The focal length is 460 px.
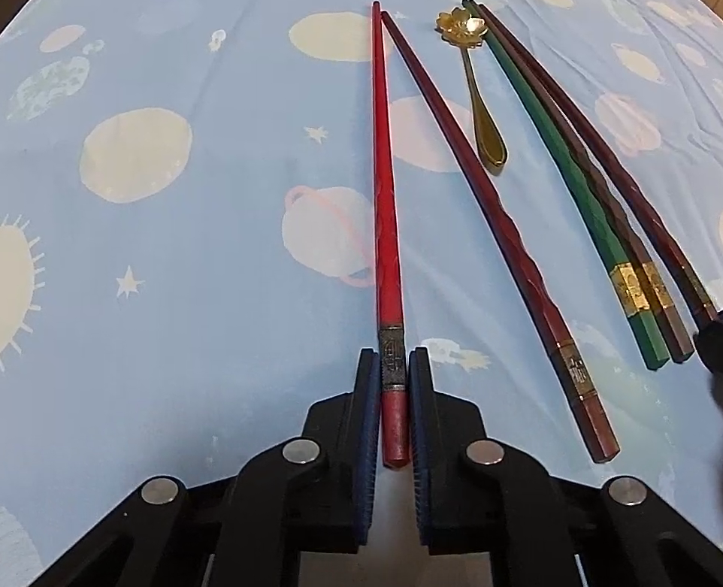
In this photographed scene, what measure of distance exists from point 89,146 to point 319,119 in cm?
9.9

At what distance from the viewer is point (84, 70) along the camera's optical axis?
7.37 inches

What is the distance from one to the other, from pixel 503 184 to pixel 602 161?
0.056 meters

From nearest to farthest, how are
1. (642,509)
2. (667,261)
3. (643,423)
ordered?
(642,509) → (643,423) → (667,261)

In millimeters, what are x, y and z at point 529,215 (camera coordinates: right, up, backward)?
(62, 28, -161)

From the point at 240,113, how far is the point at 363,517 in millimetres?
161

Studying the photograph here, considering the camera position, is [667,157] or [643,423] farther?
[667,157]

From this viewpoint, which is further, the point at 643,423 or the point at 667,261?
the point at 667,261

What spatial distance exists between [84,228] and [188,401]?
77 millimetres

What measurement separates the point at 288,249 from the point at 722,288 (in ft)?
0.579

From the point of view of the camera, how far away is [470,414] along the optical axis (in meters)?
0.094

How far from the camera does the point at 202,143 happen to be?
16.6cm

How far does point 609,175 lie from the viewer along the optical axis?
17.7cm

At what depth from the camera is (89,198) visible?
0.151 metres

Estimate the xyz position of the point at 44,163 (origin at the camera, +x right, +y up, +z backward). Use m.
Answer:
(-0.136, 0.050, -0.157)

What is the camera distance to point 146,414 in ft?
0.386

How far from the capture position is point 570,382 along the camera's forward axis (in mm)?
129

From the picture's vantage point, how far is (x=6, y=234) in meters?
0.140

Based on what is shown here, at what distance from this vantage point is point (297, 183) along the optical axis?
160mm

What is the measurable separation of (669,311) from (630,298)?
0.057 feet

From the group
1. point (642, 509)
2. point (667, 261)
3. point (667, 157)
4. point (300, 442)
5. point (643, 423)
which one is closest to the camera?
point (642, 509)

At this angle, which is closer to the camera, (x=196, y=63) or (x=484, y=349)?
(x=484, y=349)

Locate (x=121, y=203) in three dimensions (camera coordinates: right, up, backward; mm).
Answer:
(-88, 30, -150)
